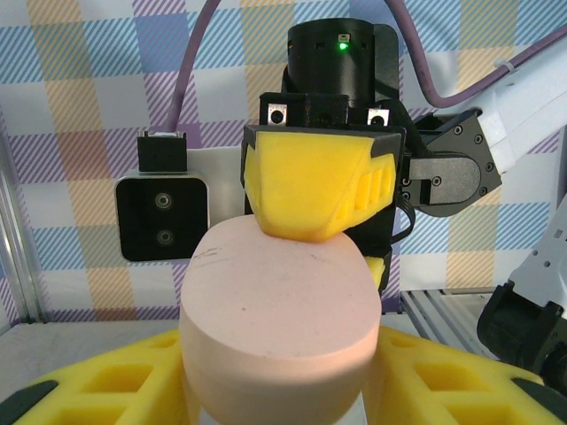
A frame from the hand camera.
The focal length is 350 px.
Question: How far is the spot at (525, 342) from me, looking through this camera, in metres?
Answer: 0.304

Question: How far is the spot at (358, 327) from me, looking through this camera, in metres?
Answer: 0.063

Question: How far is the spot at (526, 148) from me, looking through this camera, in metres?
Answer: 0.250

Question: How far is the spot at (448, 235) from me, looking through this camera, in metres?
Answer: 0.640

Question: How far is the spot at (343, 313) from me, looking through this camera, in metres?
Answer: 0.065

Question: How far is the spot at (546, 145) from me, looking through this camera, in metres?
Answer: 0.594

